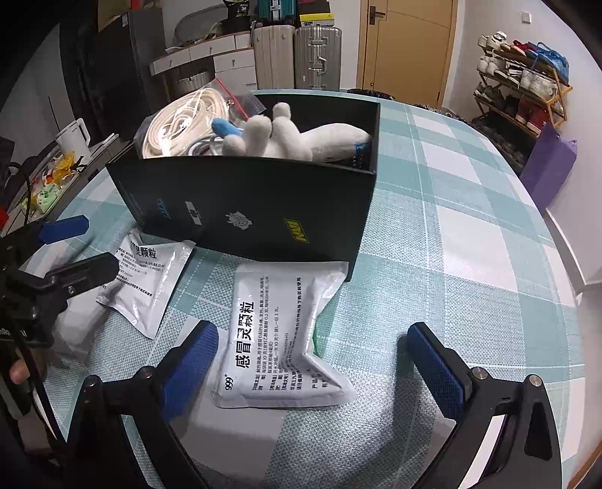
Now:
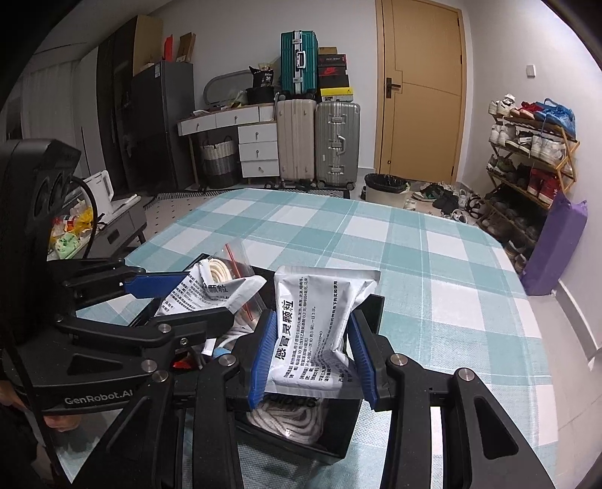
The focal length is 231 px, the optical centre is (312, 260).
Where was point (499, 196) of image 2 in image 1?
[485, 121]
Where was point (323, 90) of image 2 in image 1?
[302, 16]
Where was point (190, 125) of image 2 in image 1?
[163, 63]
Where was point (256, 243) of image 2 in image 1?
hidden
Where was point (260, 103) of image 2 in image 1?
[236, 32]
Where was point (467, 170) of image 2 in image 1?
[453, 96]
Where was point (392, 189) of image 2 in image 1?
hidden
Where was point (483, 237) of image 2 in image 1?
[469, 129]
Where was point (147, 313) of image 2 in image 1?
moved
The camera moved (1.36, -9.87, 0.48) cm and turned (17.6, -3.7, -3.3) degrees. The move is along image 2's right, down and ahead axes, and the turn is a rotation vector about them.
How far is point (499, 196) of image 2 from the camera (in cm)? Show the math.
Match in image 1: (485, 121)
Lens distortion: too large to triangulate
Depth by eye ≈ 115.0 cm
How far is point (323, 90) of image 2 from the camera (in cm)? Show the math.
Match in image 1: (302, 16)
Lens distortion: too large to triangulate
Depth by eye ≈ 147.5 cm
